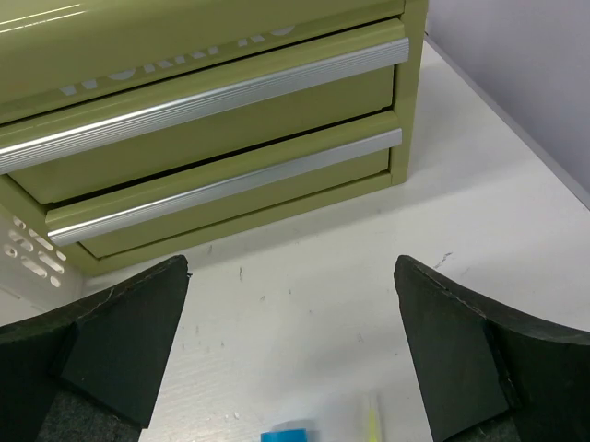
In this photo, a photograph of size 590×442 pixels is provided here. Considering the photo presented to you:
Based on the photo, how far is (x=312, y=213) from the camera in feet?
0.990

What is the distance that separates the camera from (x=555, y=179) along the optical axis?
0.946 ft

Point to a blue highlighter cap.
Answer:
(290, 433)

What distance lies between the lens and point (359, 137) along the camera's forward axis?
24.0 centimetres

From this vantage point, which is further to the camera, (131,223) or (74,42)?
(131,223)

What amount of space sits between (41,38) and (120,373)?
0.146 metres

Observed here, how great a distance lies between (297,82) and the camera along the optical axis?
19.6cm

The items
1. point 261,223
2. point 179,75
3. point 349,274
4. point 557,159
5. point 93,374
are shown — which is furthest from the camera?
point 557,159

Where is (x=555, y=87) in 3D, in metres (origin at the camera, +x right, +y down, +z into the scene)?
(0.223, -0.117, 0.316)

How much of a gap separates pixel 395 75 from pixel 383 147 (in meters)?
0.047

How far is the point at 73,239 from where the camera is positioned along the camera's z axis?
23.3 centimetres

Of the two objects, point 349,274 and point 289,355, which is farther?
point 349,274

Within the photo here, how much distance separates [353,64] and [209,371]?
0.677 feet

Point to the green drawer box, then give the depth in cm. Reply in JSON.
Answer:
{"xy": [204, 121], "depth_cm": 21.5}

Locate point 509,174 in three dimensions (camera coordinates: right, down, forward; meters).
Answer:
(0.171, -0.037, 0.297)

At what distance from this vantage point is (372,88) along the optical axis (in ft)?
0.749

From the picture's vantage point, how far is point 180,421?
21.8 cm

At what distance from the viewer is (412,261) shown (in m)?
0.133

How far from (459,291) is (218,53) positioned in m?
0.159
